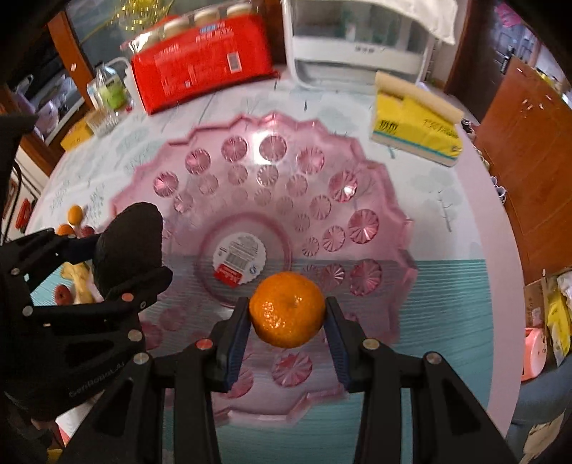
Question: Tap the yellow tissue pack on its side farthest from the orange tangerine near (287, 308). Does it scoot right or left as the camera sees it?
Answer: left

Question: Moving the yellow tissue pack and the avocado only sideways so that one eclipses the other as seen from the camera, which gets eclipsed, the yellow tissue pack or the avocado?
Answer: the yellow tissue pack

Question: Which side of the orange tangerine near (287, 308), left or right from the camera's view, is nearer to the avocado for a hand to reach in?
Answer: left

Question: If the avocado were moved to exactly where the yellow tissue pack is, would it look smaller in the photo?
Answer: yes

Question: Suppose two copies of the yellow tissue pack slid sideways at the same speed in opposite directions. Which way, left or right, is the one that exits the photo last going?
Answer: left

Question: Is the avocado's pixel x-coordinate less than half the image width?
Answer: yes

